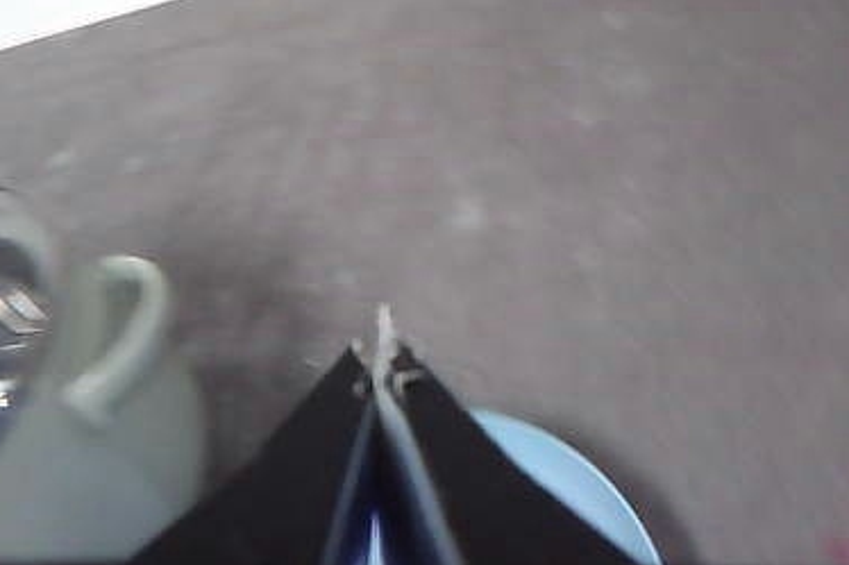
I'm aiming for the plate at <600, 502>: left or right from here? Right
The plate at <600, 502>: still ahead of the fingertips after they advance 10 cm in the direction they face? Yes
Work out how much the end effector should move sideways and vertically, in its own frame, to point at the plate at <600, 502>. Right by 8.1 cm; down by 17.4 cm
